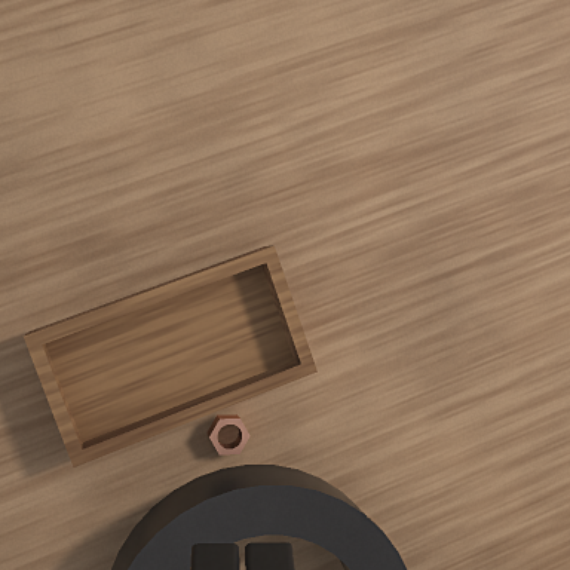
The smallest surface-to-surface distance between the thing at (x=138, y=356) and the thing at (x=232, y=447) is 5 millimetres.
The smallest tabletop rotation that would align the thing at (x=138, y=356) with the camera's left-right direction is 19°.
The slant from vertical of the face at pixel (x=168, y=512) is 1°.
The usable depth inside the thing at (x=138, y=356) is 9 millimetres.
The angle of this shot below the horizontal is 75°.
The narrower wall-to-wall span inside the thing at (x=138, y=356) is 38 millimetres.
